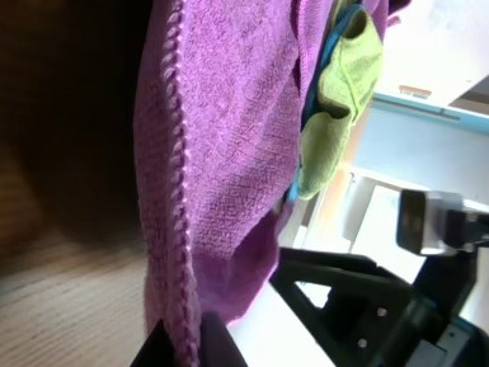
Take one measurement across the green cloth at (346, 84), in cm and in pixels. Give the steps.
Actual size ≈ 22.5 cm
Edges: (297, 185), (375, 26)
Size in pixels = √((375 - 297)² + (185 - 26)²) = 177 px
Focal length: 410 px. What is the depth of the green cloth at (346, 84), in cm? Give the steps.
Distance from the camera = focal length · actual size / size in pixels = 410 · 22.5 / 177 = 52.1 cm
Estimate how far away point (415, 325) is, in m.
0.226
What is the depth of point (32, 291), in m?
0.126
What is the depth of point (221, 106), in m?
0.168
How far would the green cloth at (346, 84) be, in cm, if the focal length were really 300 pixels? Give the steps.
Distance from the camera = focal length · actual size / size in pixels = 300 · 22.5 / 177 = 38.1 cm
